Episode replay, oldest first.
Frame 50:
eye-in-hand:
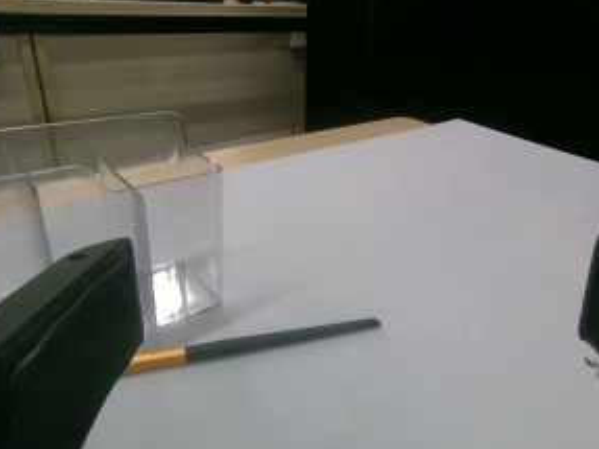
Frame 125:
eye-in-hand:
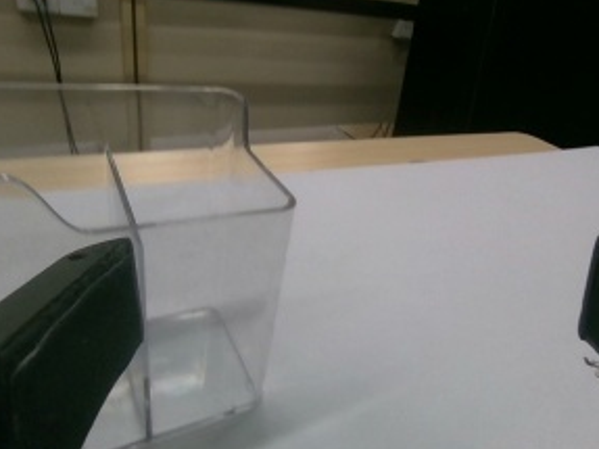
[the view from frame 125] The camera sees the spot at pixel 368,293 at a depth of 0.235 metres.
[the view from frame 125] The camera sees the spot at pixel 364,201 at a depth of 0.323 metres.
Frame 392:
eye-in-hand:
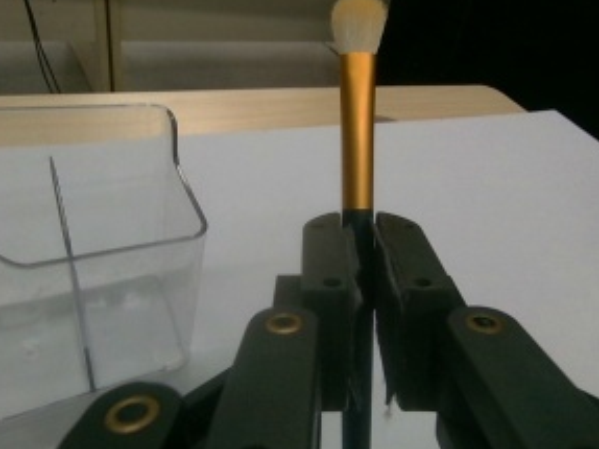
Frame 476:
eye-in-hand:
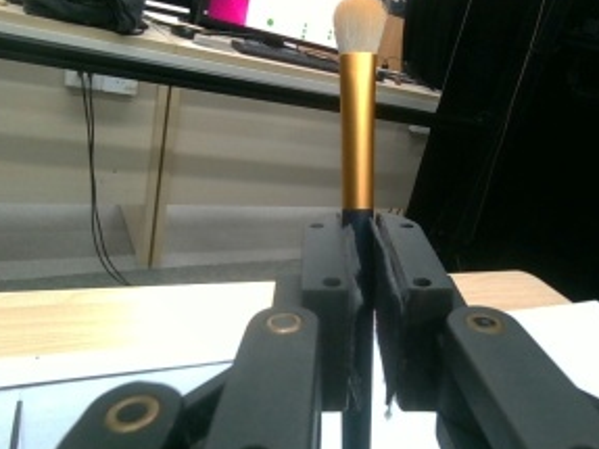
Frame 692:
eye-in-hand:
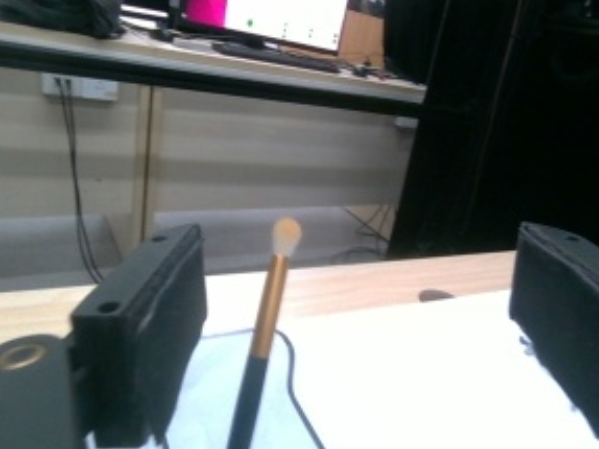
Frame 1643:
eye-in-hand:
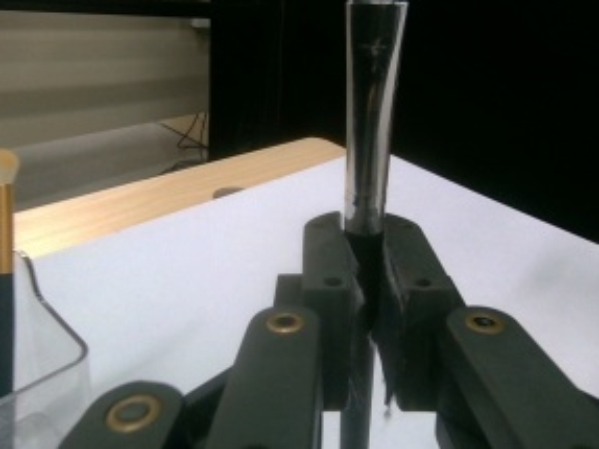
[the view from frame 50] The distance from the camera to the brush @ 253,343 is 0.238 metres.
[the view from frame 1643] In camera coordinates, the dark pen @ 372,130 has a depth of 0.083 metres.
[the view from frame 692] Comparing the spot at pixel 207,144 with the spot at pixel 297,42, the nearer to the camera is the spot at pixel 207,144.
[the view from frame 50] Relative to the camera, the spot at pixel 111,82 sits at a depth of 1.439 metres.
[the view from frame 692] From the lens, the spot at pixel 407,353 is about 0.328 metres away.
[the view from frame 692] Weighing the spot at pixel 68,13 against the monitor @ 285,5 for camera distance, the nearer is the spot at pixel 68,13.
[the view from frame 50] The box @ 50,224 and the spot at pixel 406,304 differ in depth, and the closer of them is the box @ 50,224.
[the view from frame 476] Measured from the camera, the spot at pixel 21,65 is 1.115 metres away.
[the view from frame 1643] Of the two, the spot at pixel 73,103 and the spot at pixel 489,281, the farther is the spot at pixel 73,103.
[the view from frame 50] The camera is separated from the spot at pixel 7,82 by 1.236 metres.
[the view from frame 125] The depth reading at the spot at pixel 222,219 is 0.117 metres.
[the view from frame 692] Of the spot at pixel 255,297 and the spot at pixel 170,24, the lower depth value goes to the spot at pixel 255,297.
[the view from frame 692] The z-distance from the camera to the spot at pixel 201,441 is 0.230 metres.
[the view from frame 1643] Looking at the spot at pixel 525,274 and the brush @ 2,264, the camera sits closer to the brush @ 2,264.
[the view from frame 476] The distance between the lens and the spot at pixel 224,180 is 1.551 metres.
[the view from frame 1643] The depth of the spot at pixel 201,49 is 1.799 metres.
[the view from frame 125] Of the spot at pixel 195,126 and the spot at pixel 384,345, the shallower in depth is the spot at pixel 195,126.
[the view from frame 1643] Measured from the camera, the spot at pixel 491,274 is 0.419 metres away.
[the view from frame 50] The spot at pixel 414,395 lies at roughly 0.218 metres from the camera.
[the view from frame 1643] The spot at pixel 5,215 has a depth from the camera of 0.181 metres.
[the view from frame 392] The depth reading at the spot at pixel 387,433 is 0.208 metres.
